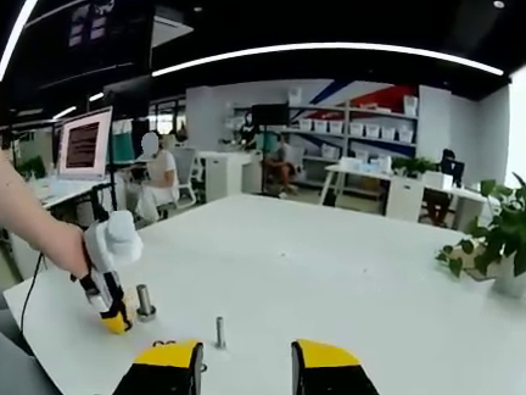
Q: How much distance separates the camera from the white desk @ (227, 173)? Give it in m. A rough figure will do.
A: Approx. 3.67 m.
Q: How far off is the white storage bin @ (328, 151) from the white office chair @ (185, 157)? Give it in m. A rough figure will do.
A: Approx. 3.44 m.
